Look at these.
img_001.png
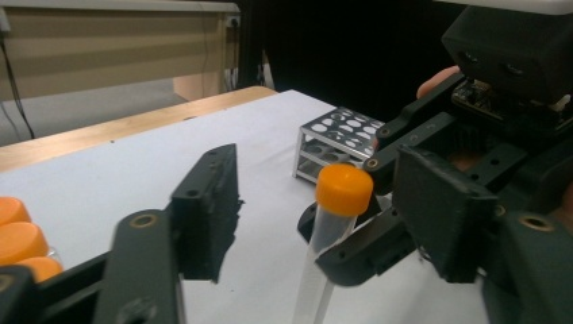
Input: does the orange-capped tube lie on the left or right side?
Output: left
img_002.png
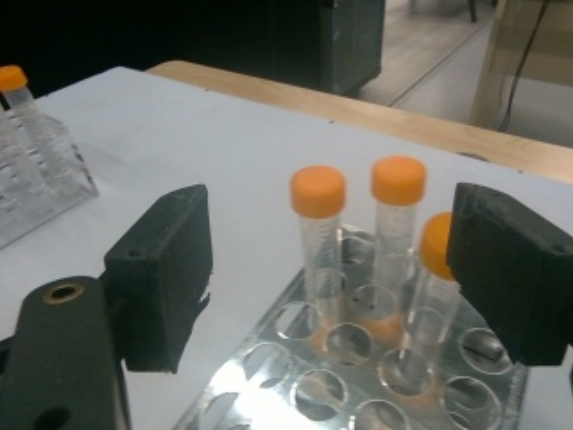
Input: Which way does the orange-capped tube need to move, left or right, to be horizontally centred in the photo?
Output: left
